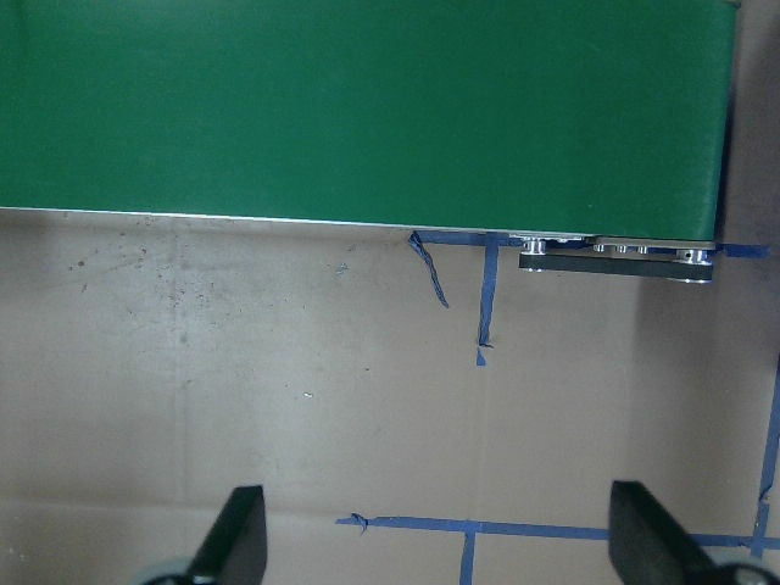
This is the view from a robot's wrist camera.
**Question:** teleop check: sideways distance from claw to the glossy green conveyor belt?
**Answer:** About 10.2 centimeters right, I think.

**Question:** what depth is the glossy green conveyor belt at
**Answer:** Maybe 36.6 centimeters.

